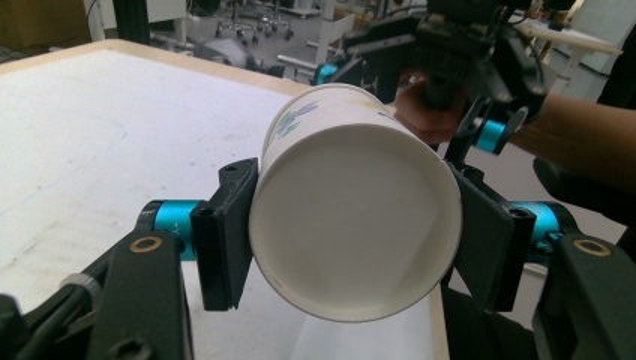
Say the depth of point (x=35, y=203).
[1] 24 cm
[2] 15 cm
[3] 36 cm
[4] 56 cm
1
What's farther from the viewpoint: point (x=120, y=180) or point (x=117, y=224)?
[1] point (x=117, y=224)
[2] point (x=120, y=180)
2
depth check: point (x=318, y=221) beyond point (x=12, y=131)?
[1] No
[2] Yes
1
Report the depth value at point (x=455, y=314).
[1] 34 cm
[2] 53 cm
1
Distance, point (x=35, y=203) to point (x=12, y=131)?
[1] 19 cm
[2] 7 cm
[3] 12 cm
3
